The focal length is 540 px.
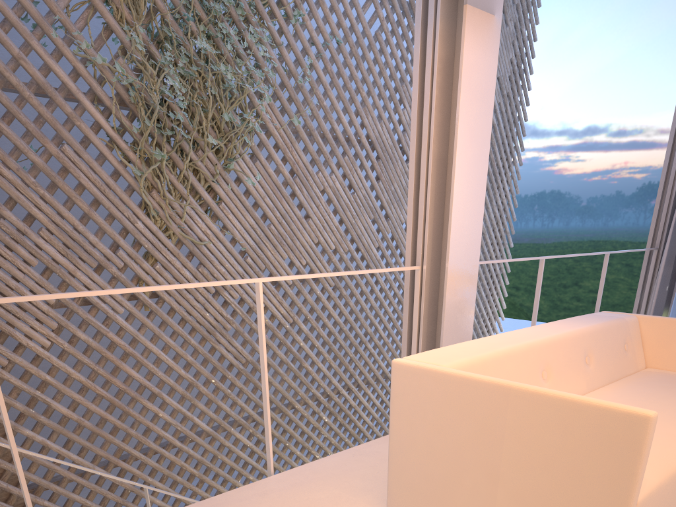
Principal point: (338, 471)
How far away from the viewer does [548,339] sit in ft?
4.19

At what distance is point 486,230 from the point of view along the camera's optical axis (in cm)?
497

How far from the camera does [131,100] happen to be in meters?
2.23

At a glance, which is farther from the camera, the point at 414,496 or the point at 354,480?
the point at 354,480

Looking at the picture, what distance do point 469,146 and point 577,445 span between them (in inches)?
39.2

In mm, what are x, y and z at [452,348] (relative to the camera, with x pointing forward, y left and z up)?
(1172, -247, 267)

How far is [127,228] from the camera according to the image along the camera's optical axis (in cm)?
237

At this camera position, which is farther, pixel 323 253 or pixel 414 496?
pixel 323 253

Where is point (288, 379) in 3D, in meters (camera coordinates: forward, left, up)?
(3.35, 0.31, 0.57)

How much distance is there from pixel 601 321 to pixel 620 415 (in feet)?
2.68

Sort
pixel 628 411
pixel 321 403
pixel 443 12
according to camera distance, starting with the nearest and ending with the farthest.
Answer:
pixel 628 411 < pixel 443 12 < pixel 321 403

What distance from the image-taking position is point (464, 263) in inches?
61.3

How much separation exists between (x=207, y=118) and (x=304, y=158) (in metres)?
0.68

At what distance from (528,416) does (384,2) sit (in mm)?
3457

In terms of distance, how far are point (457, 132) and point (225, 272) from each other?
1.68m

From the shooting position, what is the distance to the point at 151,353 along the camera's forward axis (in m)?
4.10

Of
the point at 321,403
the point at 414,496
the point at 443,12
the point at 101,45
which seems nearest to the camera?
the point at 414,496

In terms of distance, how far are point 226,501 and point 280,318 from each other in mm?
2119

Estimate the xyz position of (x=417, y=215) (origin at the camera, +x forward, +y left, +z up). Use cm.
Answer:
(156, -23, 74)

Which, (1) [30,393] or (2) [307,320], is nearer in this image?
(1) [30,393]

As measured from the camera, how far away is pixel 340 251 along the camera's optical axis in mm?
3404

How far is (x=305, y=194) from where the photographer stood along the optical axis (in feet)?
10.1

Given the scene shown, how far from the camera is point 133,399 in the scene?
267cm
